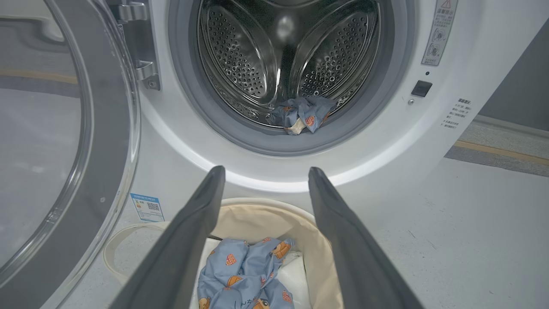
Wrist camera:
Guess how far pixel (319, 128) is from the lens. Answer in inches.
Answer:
15.5 inches
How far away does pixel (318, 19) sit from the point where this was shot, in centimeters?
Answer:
52.7 centimeters
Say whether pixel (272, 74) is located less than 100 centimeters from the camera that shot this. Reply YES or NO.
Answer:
YES
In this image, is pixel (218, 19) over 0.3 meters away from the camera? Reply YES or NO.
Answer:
YES
